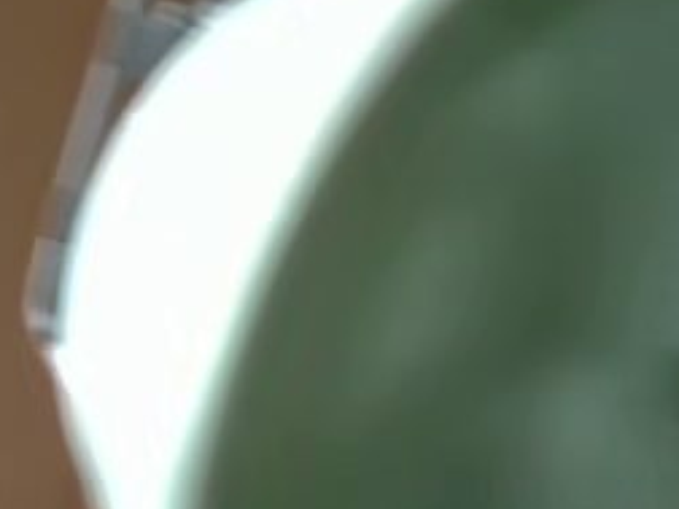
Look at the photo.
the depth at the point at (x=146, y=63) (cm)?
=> I'd estimate 44.0 centimeters.
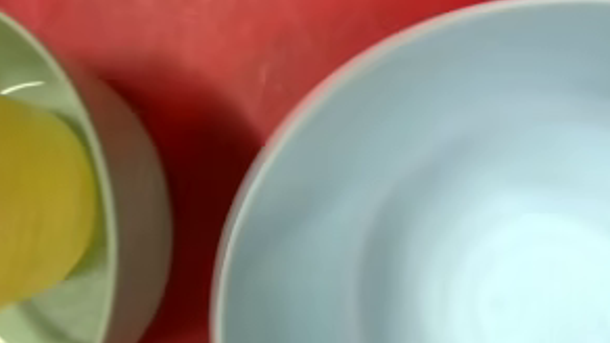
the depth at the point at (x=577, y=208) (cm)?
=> I'd estimate 15.2 centimeters.
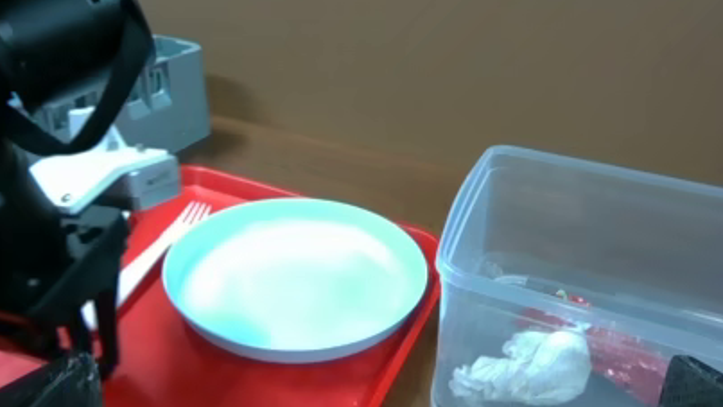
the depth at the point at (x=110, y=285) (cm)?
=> I'd estimate 26.7 centimeters.
